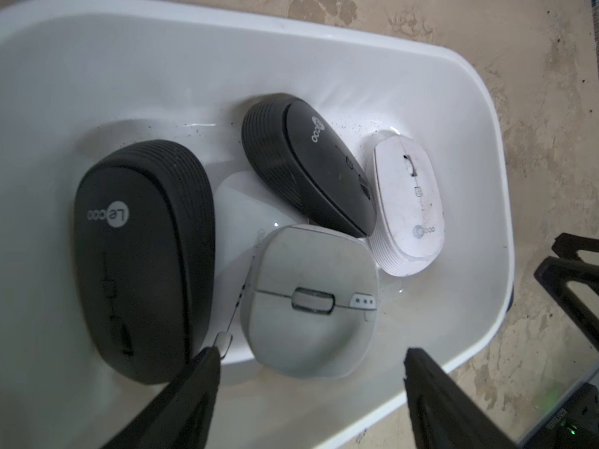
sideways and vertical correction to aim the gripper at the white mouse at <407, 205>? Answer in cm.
The move is 6.3 centimeters to the right and 1.7 centimeters up.
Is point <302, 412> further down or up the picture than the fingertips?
Point <302, 412> is further down in the picture.
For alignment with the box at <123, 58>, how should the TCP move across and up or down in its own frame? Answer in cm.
The alignment correction needed for the box at <123, 58> in the gripper frame is 6.7 centimeters to the left and 9.5 centimeters up.
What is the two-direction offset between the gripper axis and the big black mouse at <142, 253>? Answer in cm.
The sideways and vertical offset from the gripper's axis to the big black mouse at <142, 253> is 6.2 centimeters to the left and 3.7 centimeters up.
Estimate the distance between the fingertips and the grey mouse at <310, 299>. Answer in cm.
Looks like 2.1 centimeters.
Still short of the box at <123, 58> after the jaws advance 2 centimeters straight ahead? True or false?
True
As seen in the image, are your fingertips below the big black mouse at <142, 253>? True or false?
True.
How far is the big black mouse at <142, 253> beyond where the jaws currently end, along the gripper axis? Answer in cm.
1.3 centimeters.
